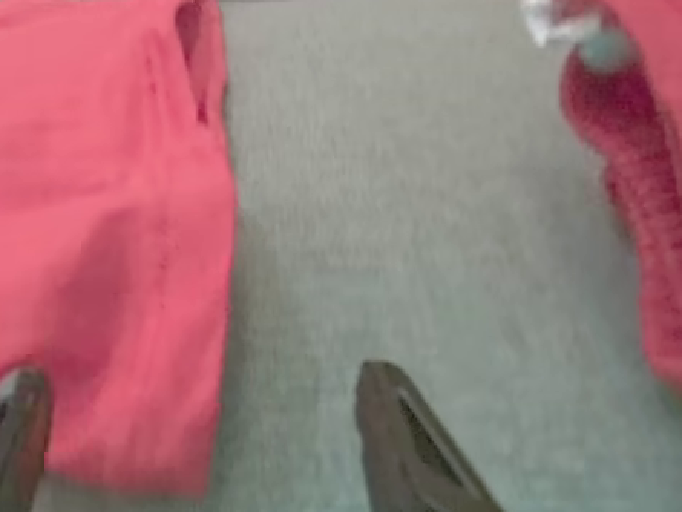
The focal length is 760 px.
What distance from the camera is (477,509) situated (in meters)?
0.084

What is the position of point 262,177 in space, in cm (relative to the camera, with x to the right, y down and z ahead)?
(-1.9, -1.9, 18.5)

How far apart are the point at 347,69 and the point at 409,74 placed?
0.018m

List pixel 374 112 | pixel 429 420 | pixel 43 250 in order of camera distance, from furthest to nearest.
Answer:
1. pixel 374 112
2. pixel 43 250
3. pixel 429 420

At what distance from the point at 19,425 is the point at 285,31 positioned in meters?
0.197

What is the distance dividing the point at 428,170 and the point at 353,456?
84 mm

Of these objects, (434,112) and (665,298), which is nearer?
(665,298)

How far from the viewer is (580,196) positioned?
0.609ft

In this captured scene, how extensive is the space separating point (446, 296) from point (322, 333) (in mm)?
27

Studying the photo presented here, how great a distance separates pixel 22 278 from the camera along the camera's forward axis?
124 millimetres

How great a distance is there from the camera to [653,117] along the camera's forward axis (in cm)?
15.8

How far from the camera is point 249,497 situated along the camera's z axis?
12.1 centimetres

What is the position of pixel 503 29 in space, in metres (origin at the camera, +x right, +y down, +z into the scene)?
(0.049, -0.070, 0.258)

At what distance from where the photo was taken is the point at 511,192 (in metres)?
0.185

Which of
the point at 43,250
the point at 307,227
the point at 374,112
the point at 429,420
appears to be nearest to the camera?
the point at 429,420

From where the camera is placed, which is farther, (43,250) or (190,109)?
(190,109)

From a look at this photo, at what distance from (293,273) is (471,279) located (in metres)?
0.036

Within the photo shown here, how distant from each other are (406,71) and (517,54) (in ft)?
0.113

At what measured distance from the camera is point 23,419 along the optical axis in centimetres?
8.8

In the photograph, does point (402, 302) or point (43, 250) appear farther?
point (402, 302)

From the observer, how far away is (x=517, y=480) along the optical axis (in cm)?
12.9

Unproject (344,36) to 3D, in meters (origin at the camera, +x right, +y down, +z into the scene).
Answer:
(0.000, -0.070, 0.254)

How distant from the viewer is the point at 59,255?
0.415 ft
